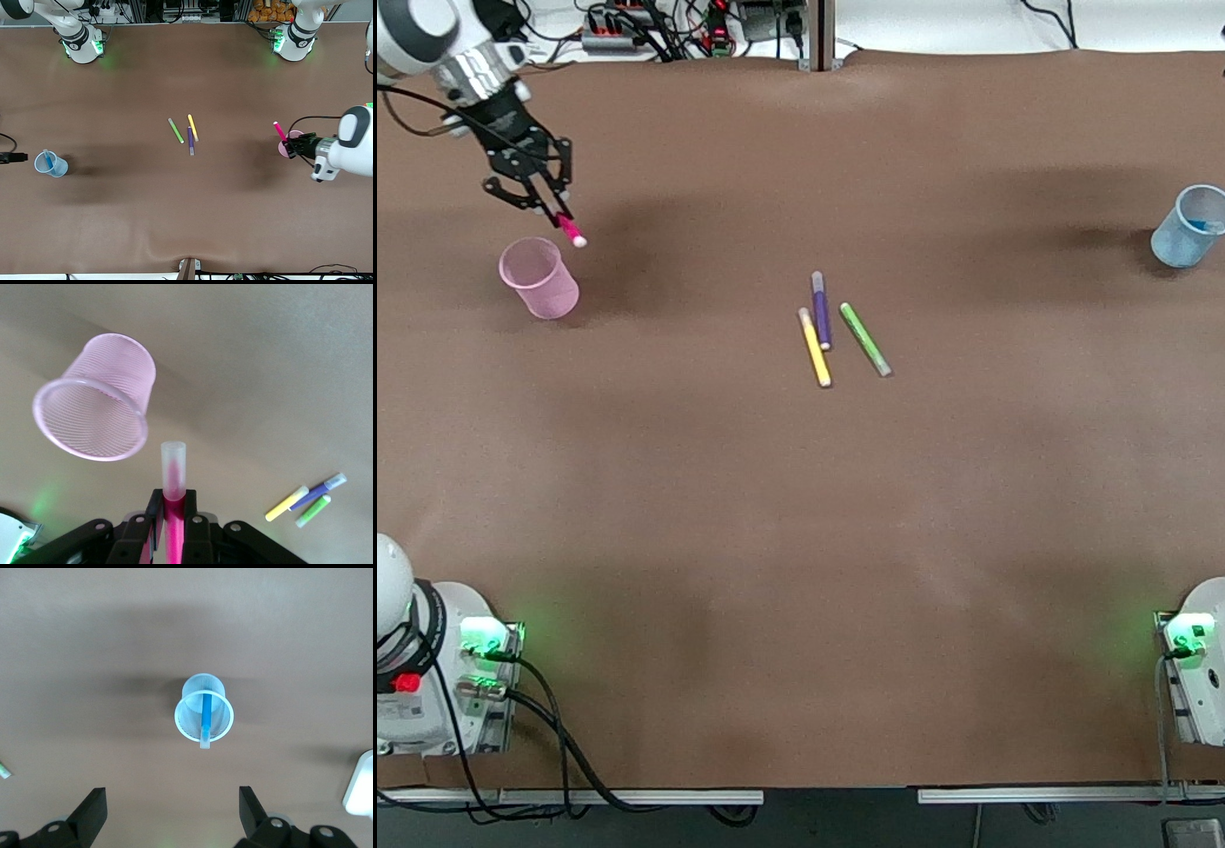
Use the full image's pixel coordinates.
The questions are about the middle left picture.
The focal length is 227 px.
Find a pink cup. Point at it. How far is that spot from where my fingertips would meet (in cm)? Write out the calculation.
Where the fingertips would meet: at (173, 512), depth ≈ 16.4 cm
Pink cup: at (93, 409), depth ≈ 25.4 cm
Ahead = object depth - fingertip depth = 25.4 - 16.4 = 9.0 cm
Right of the fingertips ≈ -9.7 cm
Down from the fingertips ≈ -8.1 cm
Total distance = √(ahead² + right² + down²) = √(9.0² + (-9.7)² + (-8.1)²) = 15.5 cm
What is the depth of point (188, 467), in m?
0.386
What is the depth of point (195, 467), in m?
0.385
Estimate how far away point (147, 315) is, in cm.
21.8
